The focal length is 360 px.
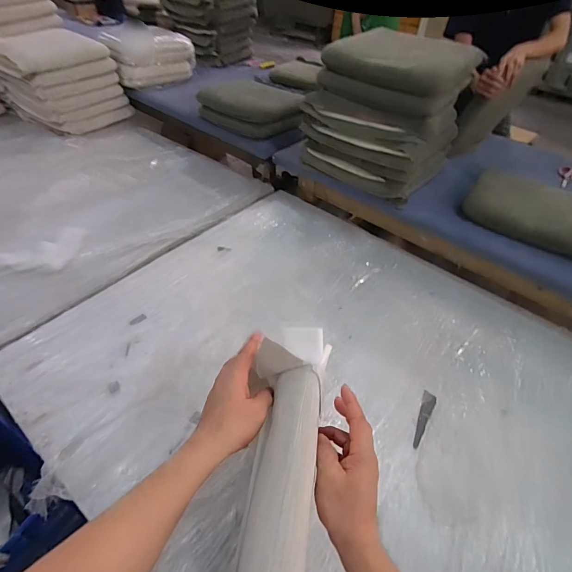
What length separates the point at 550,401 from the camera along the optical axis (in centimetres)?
94.2

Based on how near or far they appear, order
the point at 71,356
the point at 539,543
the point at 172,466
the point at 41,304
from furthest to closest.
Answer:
the point at 41,304 → the point at 71,356 → the point at 539,543 → the point at 172,466

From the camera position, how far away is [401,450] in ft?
2.73

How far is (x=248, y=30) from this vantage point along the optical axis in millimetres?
2376

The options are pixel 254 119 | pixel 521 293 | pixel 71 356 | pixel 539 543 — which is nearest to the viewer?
pixel 539 543

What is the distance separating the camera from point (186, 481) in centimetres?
37.8

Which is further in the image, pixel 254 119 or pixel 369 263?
pixel 254 119

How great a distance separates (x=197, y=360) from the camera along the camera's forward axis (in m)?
0.96

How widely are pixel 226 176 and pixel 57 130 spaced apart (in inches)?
35.61

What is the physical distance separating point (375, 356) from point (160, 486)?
2.474ft

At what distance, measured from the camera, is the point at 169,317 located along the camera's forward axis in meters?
1.06

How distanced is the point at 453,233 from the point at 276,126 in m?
0.83

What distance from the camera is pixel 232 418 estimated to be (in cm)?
42.2

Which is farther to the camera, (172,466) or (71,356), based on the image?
(71,356)

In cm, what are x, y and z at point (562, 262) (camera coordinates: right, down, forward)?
(85.9, -7.2, 113.2)

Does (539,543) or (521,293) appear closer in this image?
(539,543)

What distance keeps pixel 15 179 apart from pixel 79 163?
0.26 m

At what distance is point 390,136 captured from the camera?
3.933ft

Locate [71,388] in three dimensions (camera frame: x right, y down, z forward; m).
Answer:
(-0.520, 0.248, 0.886)

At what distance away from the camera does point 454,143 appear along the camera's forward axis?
1515 millimetres

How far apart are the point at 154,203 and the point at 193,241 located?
29.0cm

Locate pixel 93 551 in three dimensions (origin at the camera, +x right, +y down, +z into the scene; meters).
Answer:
(-0.165, 0.228, 0.313)

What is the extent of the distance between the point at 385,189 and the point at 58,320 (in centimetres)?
114.3
